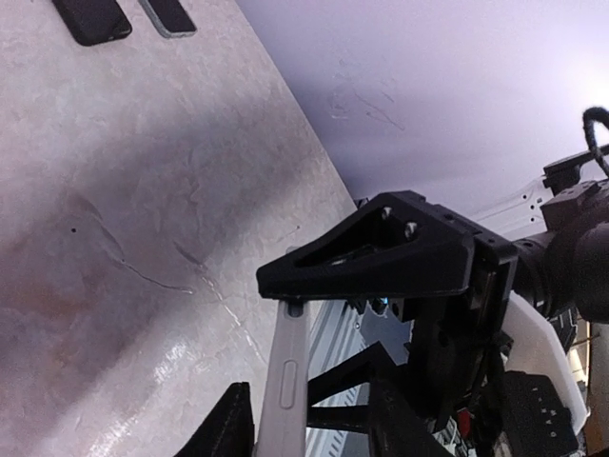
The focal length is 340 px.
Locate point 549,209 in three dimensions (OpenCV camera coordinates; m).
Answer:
(0.172, -0.013, 0.194)

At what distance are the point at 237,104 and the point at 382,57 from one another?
0.340 m

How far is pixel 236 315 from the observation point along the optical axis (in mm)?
304

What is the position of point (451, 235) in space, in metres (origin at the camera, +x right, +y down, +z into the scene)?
(0.050, 0.002, 0.109)

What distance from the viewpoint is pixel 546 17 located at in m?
0.446

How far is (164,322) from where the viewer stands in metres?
0.236

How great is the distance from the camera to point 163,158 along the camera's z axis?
292 millimetres

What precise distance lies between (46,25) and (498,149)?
2.492 feet

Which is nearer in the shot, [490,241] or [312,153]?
[490,241]

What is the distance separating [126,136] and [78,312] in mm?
158

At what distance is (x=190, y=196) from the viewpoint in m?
0.308

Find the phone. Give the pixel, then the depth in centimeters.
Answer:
(284, 390), 7.9 centimeters

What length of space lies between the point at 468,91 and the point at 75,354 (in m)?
0.716

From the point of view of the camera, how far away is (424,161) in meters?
0.676

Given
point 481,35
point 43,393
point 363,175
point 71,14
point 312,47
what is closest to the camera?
point 43,393

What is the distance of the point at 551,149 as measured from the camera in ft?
1.869

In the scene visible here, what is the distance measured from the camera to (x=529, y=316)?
0.115 meters

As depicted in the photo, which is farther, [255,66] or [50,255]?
[255,66]
